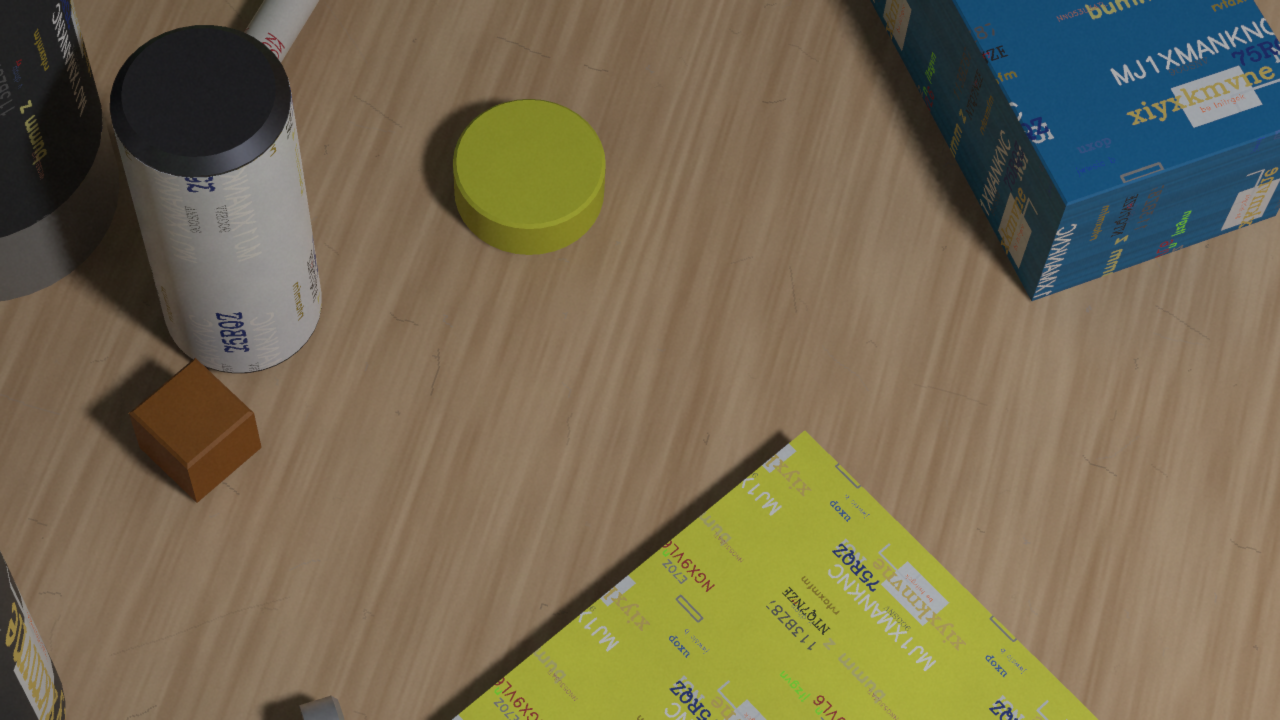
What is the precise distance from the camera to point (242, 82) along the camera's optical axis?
0.751m

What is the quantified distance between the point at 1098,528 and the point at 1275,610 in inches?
2.46

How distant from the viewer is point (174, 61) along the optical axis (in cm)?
75.4

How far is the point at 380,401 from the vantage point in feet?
2.802

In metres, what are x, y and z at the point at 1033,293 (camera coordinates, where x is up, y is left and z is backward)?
(0.023, -0.135, -0.876)

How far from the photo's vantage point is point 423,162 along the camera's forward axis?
0.898 meters

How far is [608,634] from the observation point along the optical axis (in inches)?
31.66

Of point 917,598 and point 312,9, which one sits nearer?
point 917,598

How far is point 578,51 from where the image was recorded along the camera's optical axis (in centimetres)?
92.2

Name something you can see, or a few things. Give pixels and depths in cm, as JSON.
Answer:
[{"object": "can", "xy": [219, 195], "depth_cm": 75.2}]

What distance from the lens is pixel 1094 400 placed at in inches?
34.03

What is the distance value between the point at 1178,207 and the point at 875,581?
0.549 ft

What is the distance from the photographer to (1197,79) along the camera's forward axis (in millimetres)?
847

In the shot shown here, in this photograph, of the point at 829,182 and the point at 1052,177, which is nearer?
the point at 1052,177

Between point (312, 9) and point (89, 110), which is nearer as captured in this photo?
point (89, 110)

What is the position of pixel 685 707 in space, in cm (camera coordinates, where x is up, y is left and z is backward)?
(-10.8, -1.4, -79.4)

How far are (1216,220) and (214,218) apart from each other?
34.7cm

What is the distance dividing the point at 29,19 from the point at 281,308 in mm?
126
